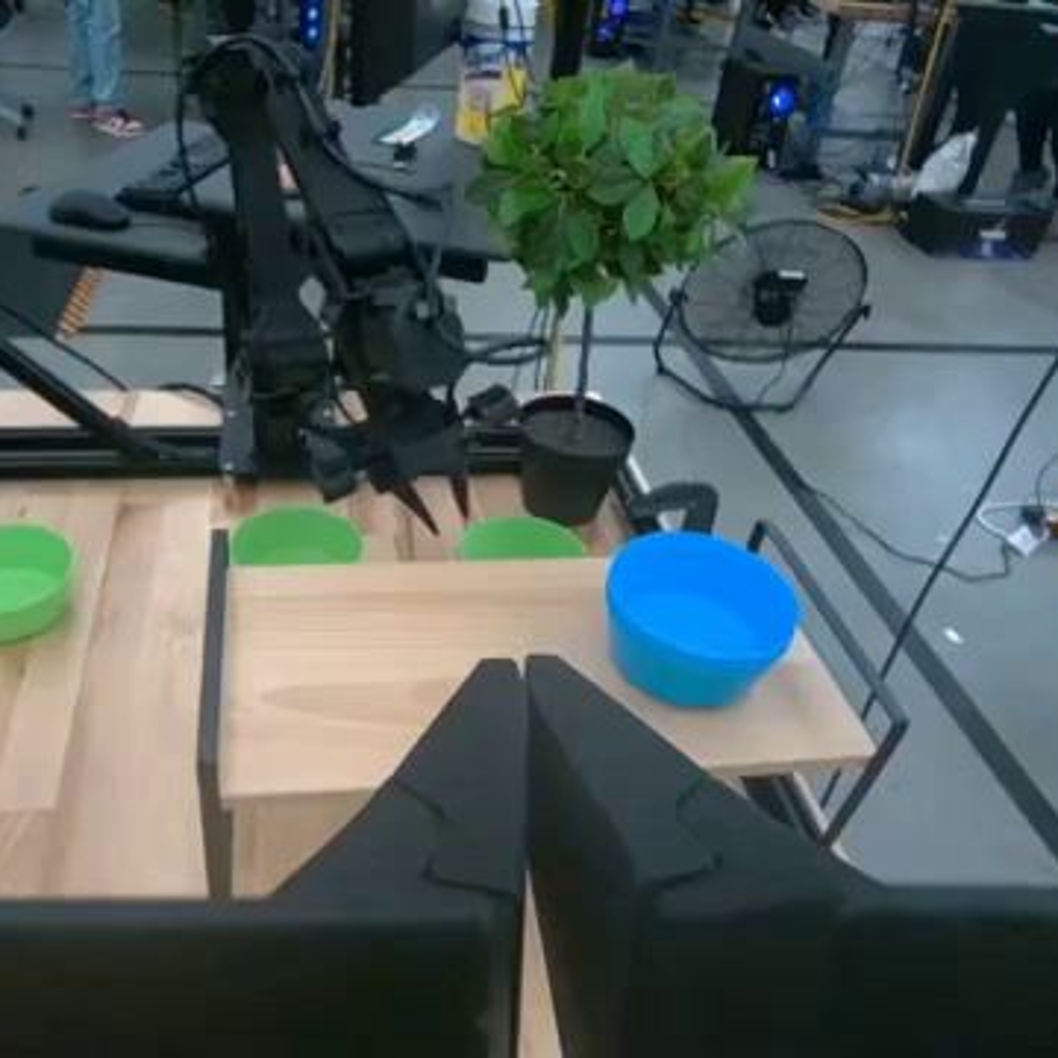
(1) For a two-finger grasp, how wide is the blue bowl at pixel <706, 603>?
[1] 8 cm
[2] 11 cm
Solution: 2
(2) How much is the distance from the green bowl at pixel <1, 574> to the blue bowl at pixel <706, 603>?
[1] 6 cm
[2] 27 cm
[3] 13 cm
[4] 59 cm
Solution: 4
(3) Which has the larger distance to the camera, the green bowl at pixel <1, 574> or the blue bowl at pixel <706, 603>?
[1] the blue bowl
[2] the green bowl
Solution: 2
